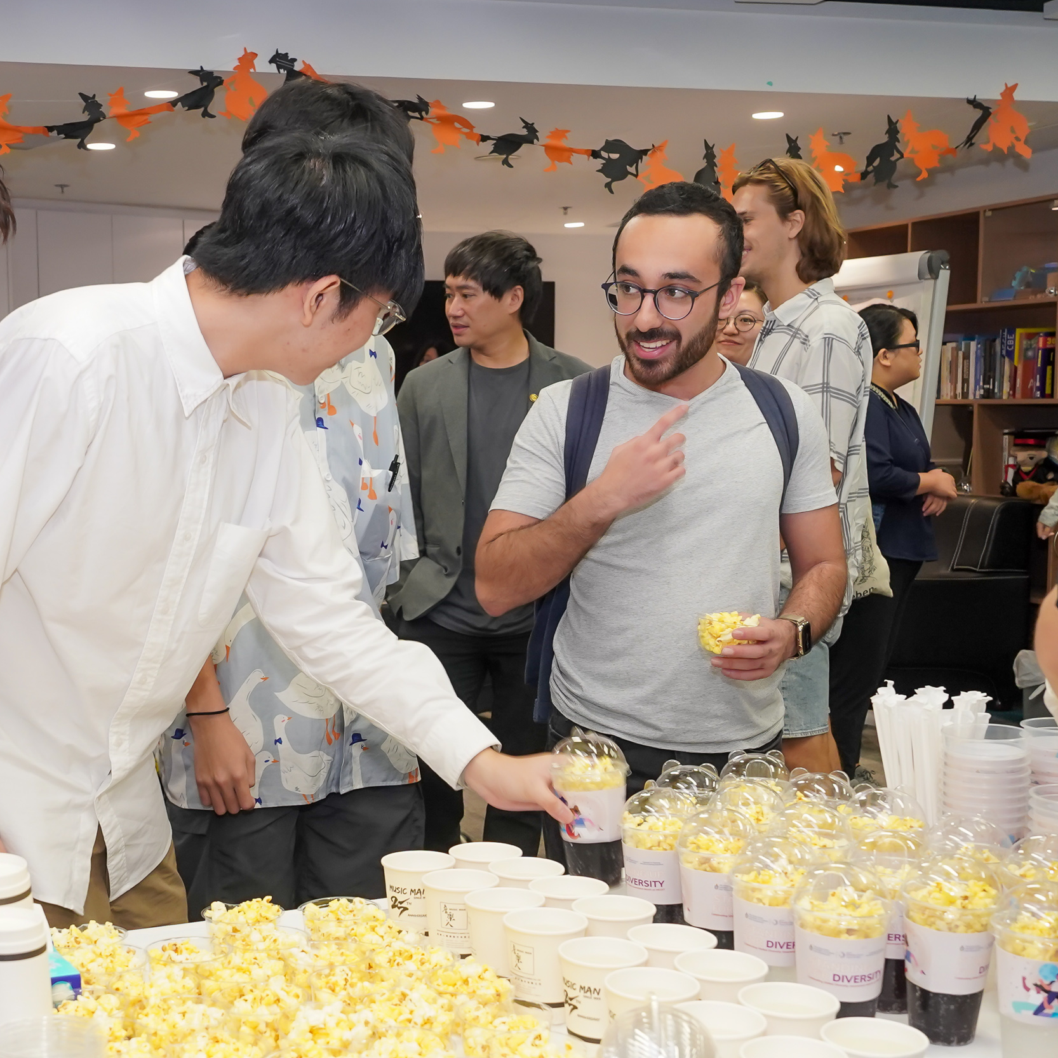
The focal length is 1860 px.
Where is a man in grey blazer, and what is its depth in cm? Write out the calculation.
Pixel: (459, 500)
Edge pixels: (444, 850), (479, 235)
Apparent size = sqrt((479 - 444)^2 + (850 - 235)^2) = 616 px
Real size ≈ 106.9 cm
Distance from the camera = focal length * real size / apparent size = 1860 * 106.9 / 616 = 322.8 cm
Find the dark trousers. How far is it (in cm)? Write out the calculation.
Pixel: (296, 848)
Edge pixels: (182, 865), (426, 827)
Apparent size = sqrt((426 - 182)^2 + (865 - 827)^2) = 247 px
Real size ≈ 31.4 cm
Distance from the camera = focal length * real size / apparent size = 1860 * 31.4 / 247 = 236.5 cm
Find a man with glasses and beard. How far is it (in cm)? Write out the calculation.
Pixel: (667, 510)
Edge pixels: (616, 850), (677, 185)
Apparent size = sqrt((677 - 616)^2 + (850 - 185)^2) = 668 px
Real size ≈ 80.8 cm
Distance from the camera = focal length * real size / apparent size = 1860 * 80.8 / 668 = 225.0 cm
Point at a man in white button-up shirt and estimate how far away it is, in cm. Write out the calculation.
Pixel: (157, 533)
Edge pixels: (12, 845), (340, 144)
Apparent size = sqrt((340 - 12)^2 + (845 - 144)^2) = 774 px
Real size ≈ 75.4 cm
Distance from the camera = focal length * real size / apparent size = 1860 * 75.4 / 774 = 181.2 cm
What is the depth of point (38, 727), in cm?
186.4
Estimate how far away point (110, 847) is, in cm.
192.2
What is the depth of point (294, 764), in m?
2.294
